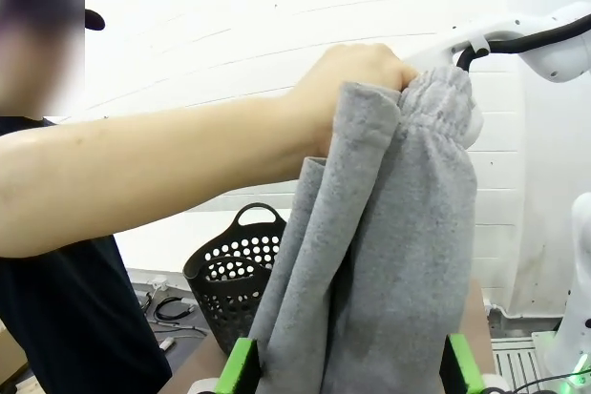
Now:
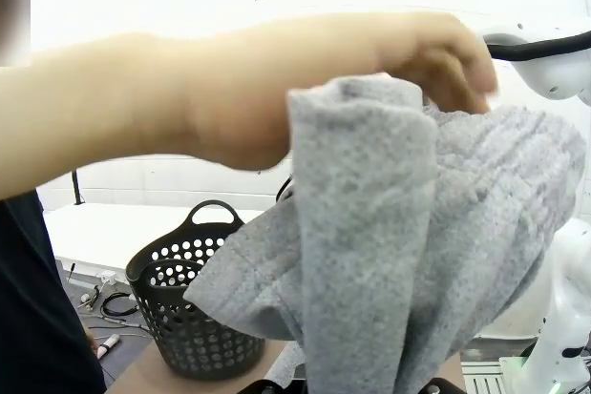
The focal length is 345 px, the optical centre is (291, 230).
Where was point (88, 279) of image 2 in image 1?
[140, 286]
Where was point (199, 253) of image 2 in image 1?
[246, 251]
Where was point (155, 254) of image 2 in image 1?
[207, 255]
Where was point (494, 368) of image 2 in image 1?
[527, 343]
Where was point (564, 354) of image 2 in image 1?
[588, 325]
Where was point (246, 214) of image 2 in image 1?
[286, 212]
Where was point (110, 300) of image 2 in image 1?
[162, 305]
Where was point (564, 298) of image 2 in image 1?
[585, 270]
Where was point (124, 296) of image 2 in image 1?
[176, 300]
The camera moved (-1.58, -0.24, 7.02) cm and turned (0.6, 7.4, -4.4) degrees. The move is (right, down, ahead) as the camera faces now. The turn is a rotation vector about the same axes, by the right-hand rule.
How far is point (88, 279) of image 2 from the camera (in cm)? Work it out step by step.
In image 1: (140, 286)
Lens distortion: too large to triangulate
Estimated depth ≈ 240.0 cm
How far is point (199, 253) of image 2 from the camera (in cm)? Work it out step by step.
In image 1: (246, 251)
Lens distortion: small
Without the rotation = (246, 251) rotated by (-0.6, -7.4, 4.4) degrees = (198, 250)
Parallax in y = 250 - 253 = -3 px, too small to triangulate
Estimated depth ≈ 64.7 cm
